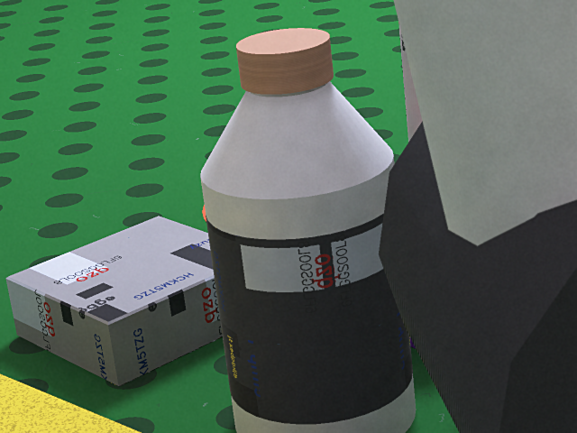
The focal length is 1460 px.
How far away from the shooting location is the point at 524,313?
26.7cm

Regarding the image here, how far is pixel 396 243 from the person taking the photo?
35.1 cm

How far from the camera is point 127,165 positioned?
2.596ft

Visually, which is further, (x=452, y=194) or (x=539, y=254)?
(x=452, y=194)

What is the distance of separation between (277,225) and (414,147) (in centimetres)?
10.8

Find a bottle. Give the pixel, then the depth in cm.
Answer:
[304,251], 45.7 cm

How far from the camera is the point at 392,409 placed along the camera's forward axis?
0.489 m

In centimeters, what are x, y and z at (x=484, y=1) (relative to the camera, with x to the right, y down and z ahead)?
(3.6, -3.9, 26.6)

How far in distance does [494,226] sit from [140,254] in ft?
1.066

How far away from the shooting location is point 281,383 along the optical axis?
0.477m

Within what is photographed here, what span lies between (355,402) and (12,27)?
28.32 inches

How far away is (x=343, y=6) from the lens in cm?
107.3

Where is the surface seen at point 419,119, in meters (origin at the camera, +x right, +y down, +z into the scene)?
(0.060, -0.044, 0.672)

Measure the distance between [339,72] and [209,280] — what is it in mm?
367

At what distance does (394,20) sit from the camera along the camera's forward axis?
1.019 metres

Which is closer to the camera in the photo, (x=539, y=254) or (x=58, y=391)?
(x=539, y=254)

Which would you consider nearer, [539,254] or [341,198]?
[539,254]

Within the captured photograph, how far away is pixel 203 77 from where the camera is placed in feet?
3.077
